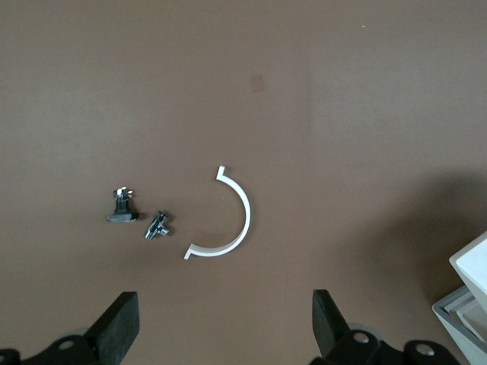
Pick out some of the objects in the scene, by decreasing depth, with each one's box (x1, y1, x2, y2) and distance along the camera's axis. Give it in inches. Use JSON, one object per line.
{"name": "white curved plastic part", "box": [184, 166, 250, 260], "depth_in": 22.6}
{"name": "small metal connector", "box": [145, 211, 170, 240], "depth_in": 22.3}

